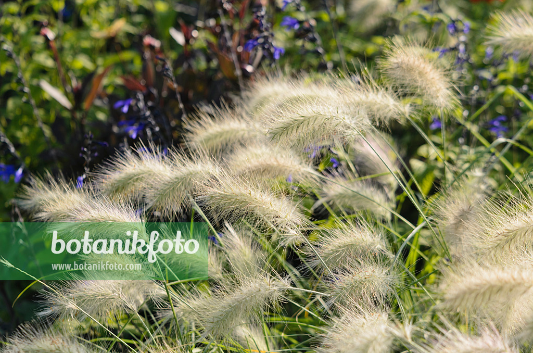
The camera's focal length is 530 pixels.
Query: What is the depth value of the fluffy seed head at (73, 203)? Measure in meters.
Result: About 0.485 m.
